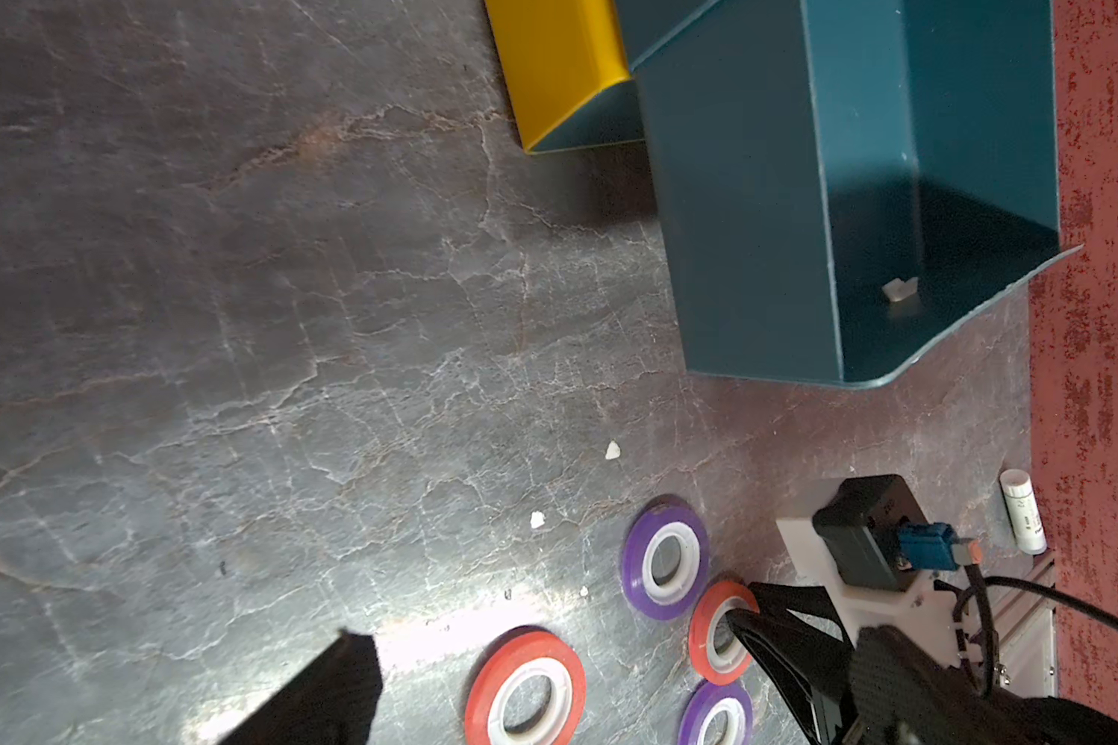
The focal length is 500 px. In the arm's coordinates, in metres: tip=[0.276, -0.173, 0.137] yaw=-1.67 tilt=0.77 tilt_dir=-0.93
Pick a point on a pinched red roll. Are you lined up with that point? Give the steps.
Pinched red roll: at (703, 642)
Spot straight below the gripper: (428, 510)
Offset right in the picture ≈ 0.143 m
Offset up in the picture ≈ -0.086 m
Picture right, in the arm's axes = (cos(yaw), sin(yaw)) = (cos(-1.67), sin(-1.67)) = (-0.099, -0.995)
Picture up, in the arm's axes = (-sin(yaw), cos(yaw)) = (0.995, -0.099)
Move = offset right × picture right + offset up × picture up = 0.143 × (-0.099, -0.995) + (-0.086) × (0.995, -0.099) = (-0.100, -0.134) m
Goal = tip + move = (0.276, -0.173) + (-0.100, -0.134) = (0.176, -0.307) m
Distance to move = √((-0.100)² + (-0.134)²) = 0.167 m
Lined up (within 0.02 m)? 0.167 ≥ 0.02, so no
